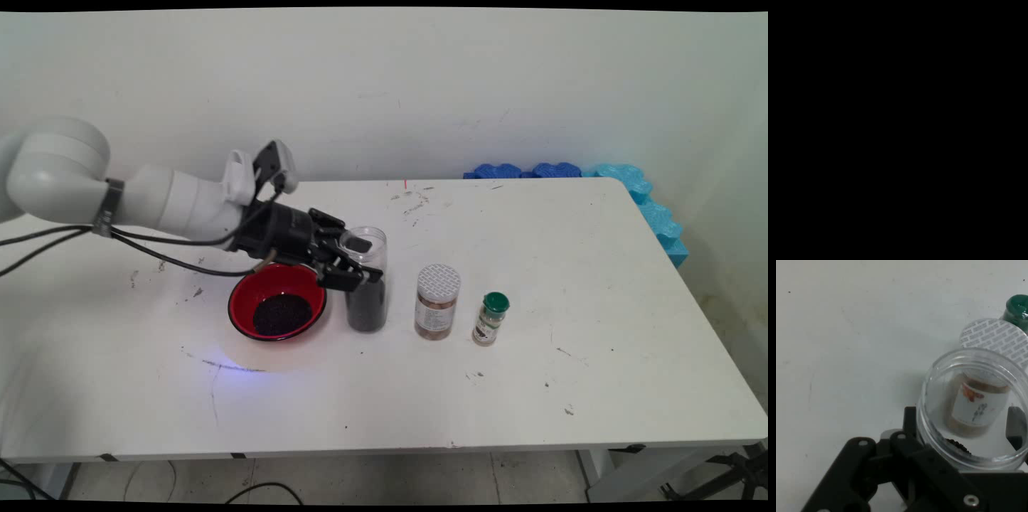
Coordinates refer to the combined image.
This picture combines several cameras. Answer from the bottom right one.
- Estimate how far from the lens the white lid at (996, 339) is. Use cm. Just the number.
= 26.9
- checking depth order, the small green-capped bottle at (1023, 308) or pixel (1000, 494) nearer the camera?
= pixel (1000, 494)
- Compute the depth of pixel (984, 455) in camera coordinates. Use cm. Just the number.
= 33.4
